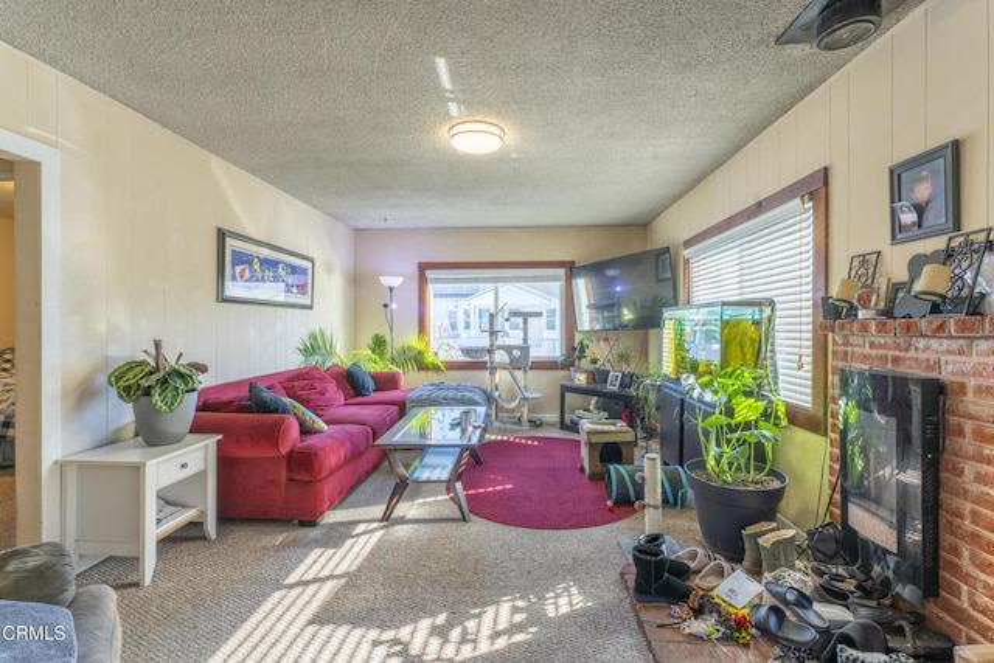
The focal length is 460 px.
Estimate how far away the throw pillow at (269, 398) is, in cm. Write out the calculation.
Edge pixels: (249, 405), (289, 405)
Physical size parallel to the image plane ~ 24.4 cm
Apparent size = 289 - 249 = 40 px
Distance = focal length * physical size / apparent size = 460 * 24.4 / 40 = 280.6 cm
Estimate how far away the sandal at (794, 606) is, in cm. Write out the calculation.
Edge pixels: (766, 581), (829, 630)
Physical size parallel to the image plane ~ 28.6 cm
Apparent size = sqrt((829 - 766)**2 + (630 - 581)**2) = 80 px
Distance = focal length * physical size / apparent size = 460 * 28.6 / 80 = 164.4 cm
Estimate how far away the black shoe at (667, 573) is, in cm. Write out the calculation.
Edge pixels: (632, 588), (694, 588)
Physical size parallel to the image plane ~ 25.5 cm
Apparent size = 694 - 632 = 62 px
Distance = focal length * physical size / apparent size = 460 * 25.5 / 62 = 189.2 cm
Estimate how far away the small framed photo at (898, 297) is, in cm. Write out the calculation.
Edge pixels: (901, 281), (892, 317)
Physical size parallel to the image plane ~ 15.0 cm
Apparent size = sqrt((901 - 892)**2 + (317 - 281)**2) = 37 px
Distance = focal length * physical size / apparent size = 460 * 15.0 / 37 = 186.5 cm
